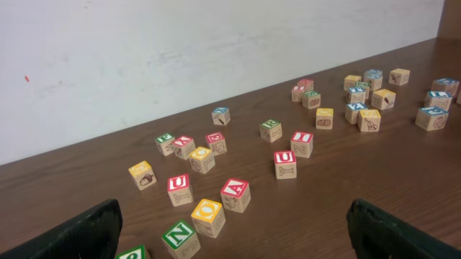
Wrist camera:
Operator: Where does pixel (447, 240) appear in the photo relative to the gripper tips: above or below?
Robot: below
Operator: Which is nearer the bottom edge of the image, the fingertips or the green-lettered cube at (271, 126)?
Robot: the fingertips
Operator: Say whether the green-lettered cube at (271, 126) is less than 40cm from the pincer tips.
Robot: yep
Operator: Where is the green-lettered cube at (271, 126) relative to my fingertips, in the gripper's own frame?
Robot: right 7.1cm, then down 11.2cm, then forward 31.7cm
